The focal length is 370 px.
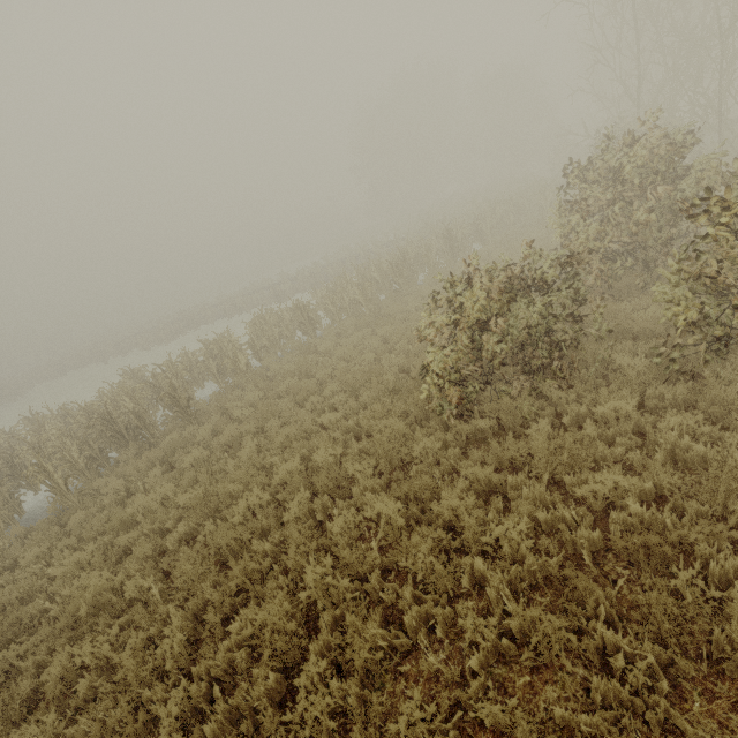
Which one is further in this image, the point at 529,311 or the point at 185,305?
the point at 185,305

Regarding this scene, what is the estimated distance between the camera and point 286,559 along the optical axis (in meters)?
5.00

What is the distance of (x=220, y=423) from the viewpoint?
10055 mm

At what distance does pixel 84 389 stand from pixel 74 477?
2356 centimetres

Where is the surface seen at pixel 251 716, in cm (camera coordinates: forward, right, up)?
(374, -119, -353)

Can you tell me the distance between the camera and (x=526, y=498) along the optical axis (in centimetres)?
468

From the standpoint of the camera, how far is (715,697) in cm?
283

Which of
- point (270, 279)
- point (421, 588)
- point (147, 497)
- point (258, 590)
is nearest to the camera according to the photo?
point (421, 588)

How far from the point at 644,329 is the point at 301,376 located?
28.7 ft

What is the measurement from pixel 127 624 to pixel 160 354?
28.1 meters

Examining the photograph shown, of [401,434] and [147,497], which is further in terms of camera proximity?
[147,497]

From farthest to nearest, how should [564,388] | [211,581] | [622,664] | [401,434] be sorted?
[401,434]
[564,388]
[211,581]
[622,664]

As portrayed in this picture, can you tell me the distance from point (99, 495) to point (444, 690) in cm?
977

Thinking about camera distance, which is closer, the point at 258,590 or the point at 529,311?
the point at 258,590

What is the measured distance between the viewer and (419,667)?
3.72 metres

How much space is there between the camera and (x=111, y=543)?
7453 mm

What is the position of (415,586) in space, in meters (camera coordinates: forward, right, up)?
(4.48, 0.57, -2.64)

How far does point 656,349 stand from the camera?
5.24m
